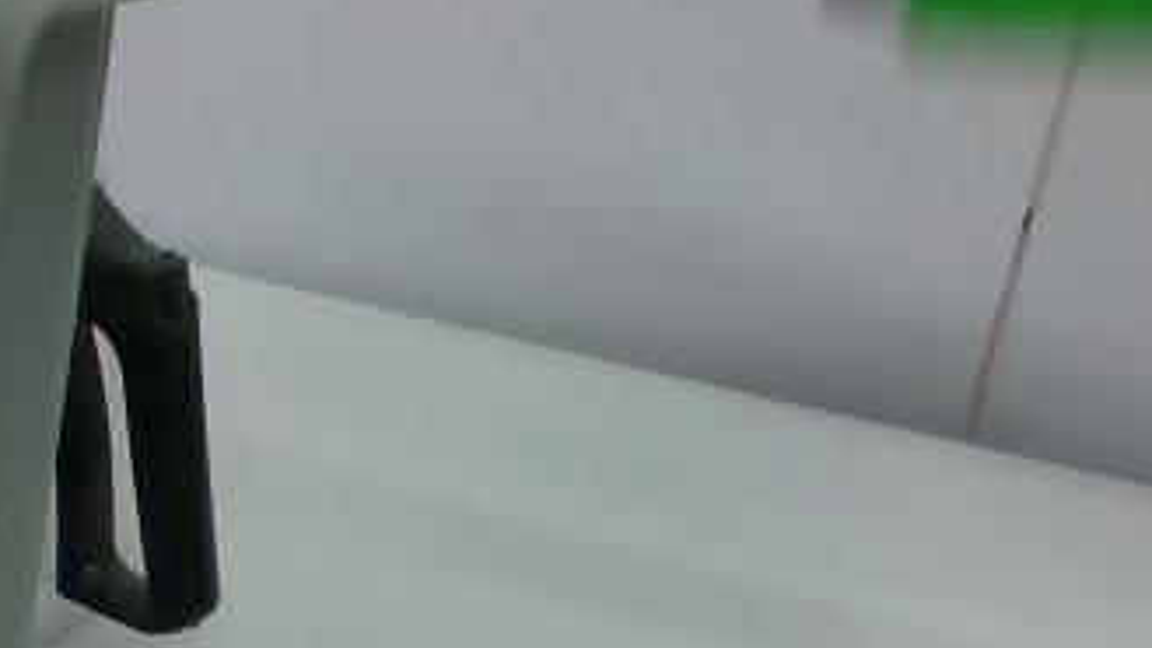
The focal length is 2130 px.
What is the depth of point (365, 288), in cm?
90.7
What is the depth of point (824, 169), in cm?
83.6
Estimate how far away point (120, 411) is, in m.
0.56
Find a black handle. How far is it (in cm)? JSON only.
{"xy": [141, 302], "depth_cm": 48.0}
